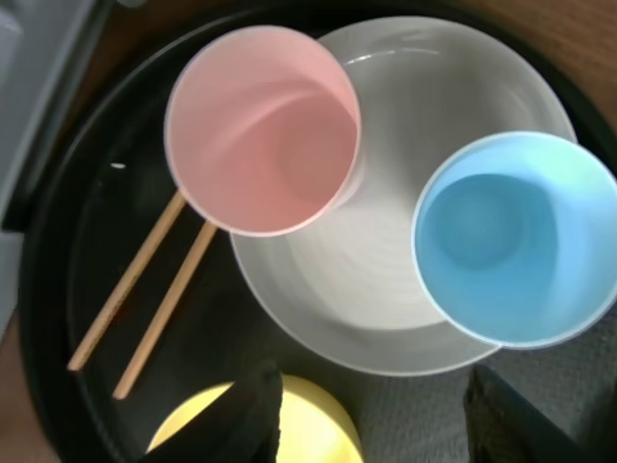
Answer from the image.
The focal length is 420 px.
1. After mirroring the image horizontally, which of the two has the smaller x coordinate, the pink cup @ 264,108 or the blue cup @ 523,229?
the blue cup
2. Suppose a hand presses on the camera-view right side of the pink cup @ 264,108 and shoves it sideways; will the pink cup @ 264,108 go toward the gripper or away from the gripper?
away from the gripper
